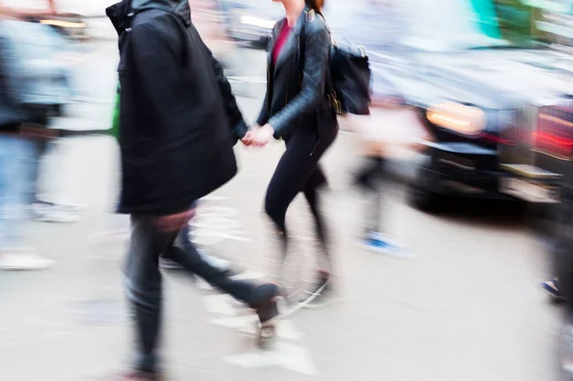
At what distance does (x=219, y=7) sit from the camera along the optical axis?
11.6 meters

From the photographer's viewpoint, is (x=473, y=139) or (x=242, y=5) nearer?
(x=473, y=139)

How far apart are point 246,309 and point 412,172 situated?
2535 millimetres

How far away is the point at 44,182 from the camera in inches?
286

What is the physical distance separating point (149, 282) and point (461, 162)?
11.5ft

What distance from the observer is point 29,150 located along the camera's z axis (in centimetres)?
578

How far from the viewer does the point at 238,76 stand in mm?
13314

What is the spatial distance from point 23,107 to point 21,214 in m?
0.80

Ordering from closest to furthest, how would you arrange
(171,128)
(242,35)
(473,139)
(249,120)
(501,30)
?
(171,128) < (473,139) < (501,30) < (249,120) < (242,35)

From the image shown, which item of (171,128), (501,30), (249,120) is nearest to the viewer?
(171,128)

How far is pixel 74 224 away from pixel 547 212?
12.0 ft

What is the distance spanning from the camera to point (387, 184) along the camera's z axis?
247 inches

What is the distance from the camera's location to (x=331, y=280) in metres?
5.28

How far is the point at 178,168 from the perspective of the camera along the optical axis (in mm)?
3630

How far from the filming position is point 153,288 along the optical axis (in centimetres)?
380

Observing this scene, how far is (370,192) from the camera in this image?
6250 millimetres

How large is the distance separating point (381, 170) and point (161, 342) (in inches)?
102

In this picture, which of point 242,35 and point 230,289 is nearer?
point 230,289

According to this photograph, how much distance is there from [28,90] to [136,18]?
231 centimetres

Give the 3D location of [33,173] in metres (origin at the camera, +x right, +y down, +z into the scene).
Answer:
(-1.61, -0.11, 5.96)

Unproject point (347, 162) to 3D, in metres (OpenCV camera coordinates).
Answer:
(0.60, -0.28, 9.20)

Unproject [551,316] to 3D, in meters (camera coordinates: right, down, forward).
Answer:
(1.48, 0.70, 5.25)
